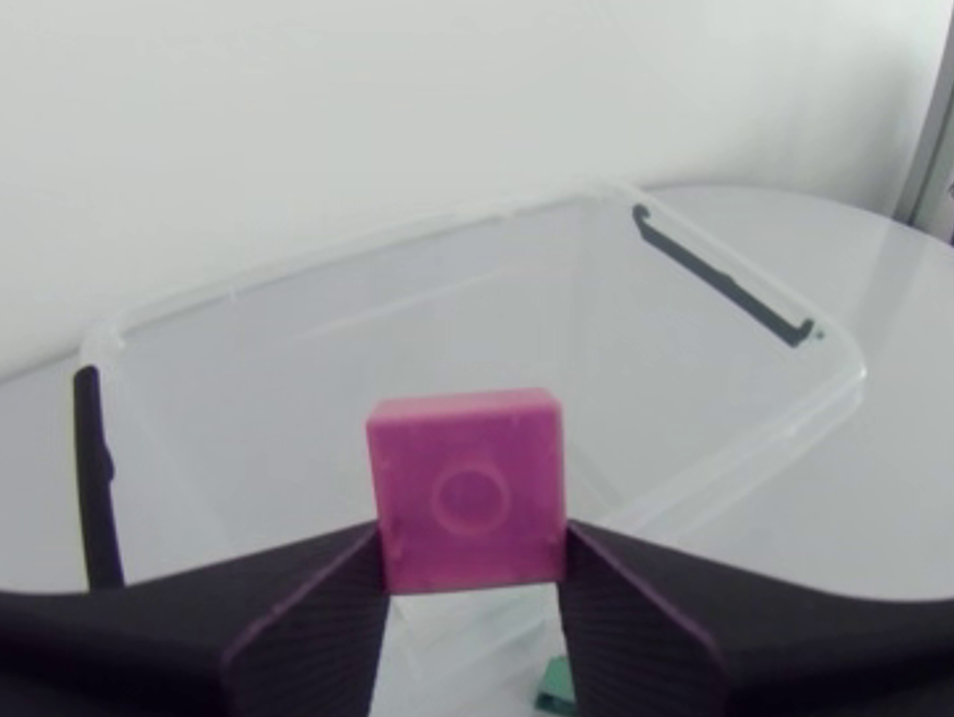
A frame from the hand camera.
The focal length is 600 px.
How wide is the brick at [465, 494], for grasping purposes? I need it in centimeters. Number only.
3.1
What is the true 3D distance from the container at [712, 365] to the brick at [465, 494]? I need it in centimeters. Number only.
23.9
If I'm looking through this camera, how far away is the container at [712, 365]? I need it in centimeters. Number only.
29.7
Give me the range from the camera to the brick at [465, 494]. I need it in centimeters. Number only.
9.7
